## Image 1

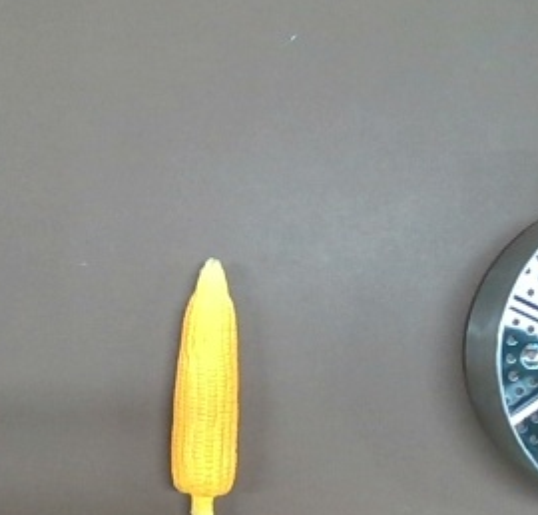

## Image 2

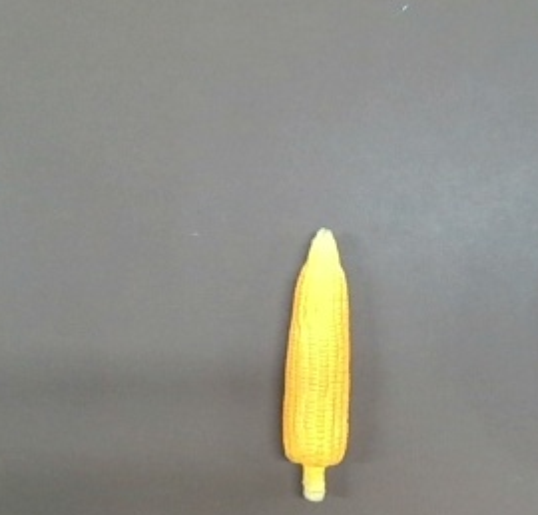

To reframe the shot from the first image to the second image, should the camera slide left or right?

Left

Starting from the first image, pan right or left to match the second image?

Left

